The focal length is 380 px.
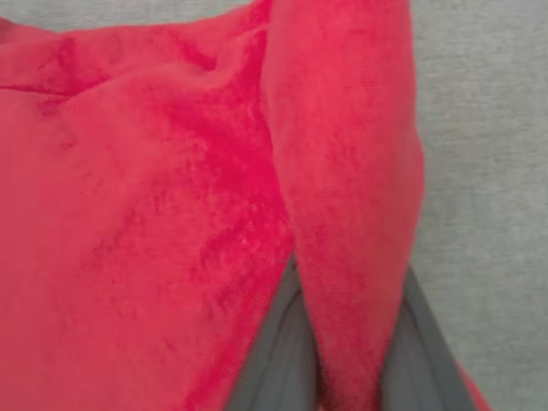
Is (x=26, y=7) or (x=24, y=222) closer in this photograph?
(x=24, y=222)

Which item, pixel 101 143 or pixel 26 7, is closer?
pixel 101 143

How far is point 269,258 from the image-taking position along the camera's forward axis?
0.470ft

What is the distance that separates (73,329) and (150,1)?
13.7cm

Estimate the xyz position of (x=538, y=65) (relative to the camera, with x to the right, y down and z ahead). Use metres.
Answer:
(0.113, -0.061, 0.142)

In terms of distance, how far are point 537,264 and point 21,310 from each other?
0.20m

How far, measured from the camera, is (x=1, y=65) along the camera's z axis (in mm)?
163

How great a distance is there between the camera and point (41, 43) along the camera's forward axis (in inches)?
6.36

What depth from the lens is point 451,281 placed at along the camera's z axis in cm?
14.6

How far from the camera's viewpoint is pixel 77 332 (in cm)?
15.1

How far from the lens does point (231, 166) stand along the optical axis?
0.15 metres

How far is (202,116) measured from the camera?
143 mm

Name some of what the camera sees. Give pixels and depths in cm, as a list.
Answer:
- garment (83, 239): 15.0 cm

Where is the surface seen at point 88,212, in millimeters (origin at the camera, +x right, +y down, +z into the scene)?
(-66, 2, 149)

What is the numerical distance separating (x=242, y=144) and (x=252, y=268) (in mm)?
46

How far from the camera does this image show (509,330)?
142 millimetres

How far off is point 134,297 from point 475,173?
141 millimetres
